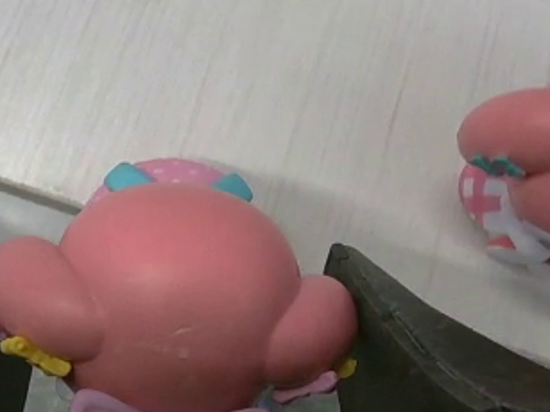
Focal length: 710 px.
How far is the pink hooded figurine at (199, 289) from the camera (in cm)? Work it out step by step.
True span ≈ 4.2 cm
Opposite edges: (71, 409), (271, 222)
Span in pixels = √((271 - 71)² + (409 - 222)²) = 274 px
Depth = focal length × true span / span in pixels = 710 × 4.2 / 274 = 10.9 cm
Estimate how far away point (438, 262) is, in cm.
16.0
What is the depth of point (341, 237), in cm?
16.0
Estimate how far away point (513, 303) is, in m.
0.16
